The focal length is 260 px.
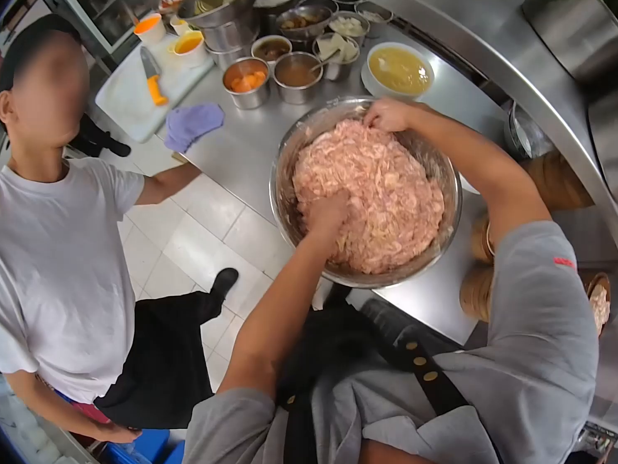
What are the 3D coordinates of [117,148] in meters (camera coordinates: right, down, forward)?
(-1.421, -0.576, 1.414)

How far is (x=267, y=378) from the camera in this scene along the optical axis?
265mm

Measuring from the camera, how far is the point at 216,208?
1440mm

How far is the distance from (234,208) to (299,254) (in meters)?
1.168

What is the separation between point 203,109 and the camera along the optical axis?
22.49 inches

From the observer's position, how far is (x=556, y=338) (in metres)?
0.107

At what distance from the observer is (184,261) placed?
138.0 cm

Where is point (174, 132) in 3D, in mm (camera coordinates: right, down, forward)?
(-349, -246, 557)

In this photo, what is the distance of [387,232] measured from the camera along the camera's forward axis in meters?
0.481

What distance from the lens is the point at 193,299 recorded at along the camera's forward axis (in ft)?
2.930

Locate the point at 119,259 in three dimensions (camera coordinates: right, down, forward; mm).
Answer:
(-397, 62, 425)

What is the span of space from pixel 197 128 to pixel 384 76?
19.42 inches

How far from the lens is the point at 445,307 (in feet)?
1.988

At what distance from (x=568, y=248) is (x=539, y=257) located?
0.150 ft

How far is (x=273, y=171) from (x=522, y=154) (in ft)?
2.279

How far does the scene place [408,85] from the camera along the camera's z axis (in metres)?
0.553

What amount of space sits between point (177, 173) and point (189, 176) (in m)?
0.042

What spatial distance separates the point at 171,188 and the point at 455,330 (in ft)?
2.974
